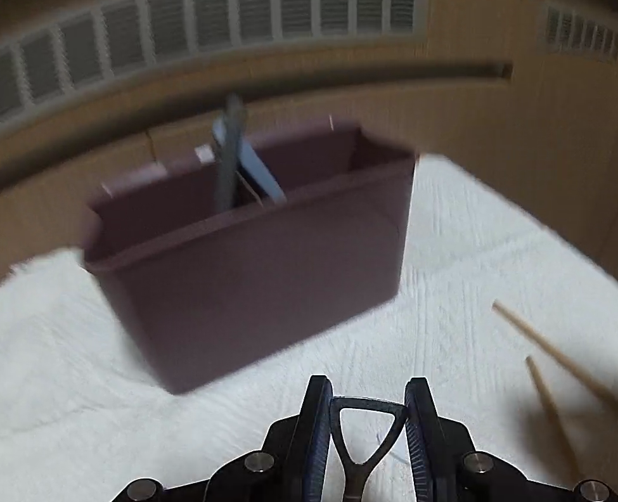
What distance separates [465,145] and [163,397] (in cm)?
45.1

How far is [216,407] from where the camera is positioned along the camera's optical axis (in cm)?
21.3

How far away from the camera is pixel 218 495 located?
65 millimetres

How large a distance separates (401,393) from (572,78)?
57.2 centimetres

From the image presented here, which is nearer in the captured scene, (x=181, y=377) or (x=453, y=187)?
(x=181, y=377)

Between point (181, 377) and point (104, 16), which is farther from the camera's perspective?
point (104, 16)

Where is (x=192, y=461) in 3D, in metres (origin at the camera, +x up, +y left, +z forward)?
(-0.113, 0.068, 0.186)

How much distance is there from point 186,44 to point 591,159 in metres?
0.73

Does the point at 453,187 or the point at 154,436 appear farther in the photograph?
the point at 453,187

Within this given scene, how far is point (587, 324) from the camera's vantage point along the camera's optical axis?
0.23m

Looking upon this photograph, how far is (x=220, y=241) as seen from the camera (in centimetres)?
17.9

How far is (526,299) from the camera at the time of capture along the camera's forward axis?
25.9cm

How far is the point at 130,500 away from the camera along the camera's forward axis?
61 mm

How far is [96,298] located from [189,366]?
139mm

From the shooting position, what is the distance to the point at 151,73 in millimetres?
288

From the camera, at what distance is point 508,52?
40.8cm

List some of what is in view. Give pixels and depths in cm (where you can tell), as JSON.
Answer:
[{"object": "maroon caddy", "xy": [263, 262], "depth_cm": 19.8}, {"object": "shovel-handled spoon", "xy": [346, 496]}]

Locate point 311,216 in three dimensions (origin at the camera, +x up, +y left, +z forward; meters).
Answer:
(0.017, -0.001, 0.197)
